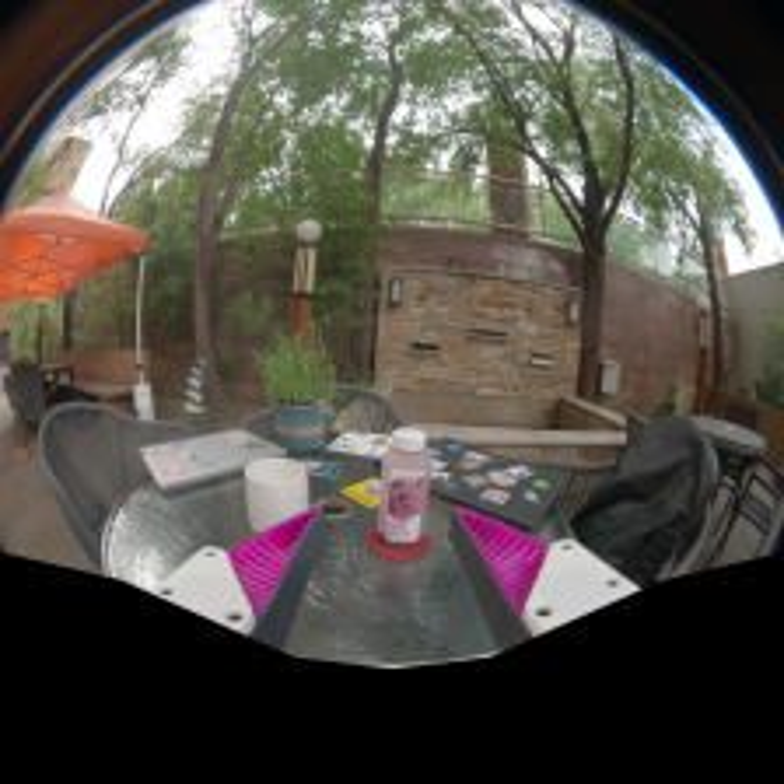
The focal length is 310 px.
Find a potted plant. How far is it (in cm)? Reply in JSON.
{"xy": [299, 379], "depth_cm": 71.3}
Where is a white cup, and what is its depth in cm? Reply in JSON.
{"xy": [274, 488], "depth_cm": 36.4}
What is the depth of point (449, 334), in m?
3.31
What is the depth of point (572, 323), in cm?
328.1
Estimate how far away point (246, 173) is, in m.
2.55
